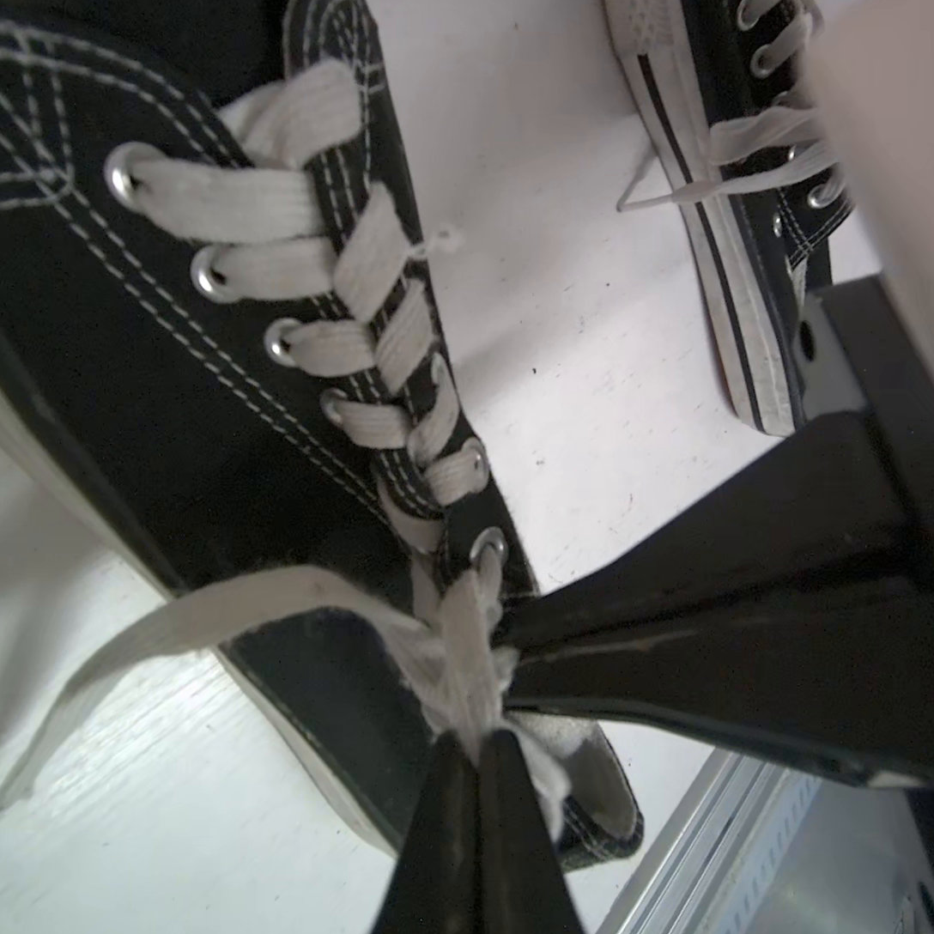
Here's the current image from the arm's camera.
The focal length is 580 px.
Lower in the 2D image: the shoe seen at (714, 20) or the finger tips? The finger tips.
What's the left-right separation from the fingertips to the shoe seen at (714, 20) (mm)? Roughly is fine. Right: 73 mm.
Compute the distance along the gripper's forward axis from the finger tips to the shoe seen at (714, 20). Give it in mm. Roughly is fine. 154 mm.
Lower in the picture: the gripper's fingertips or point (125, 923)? Point (125, 923).
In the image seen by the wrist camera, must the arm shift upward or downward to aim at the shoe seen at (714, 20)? Up.
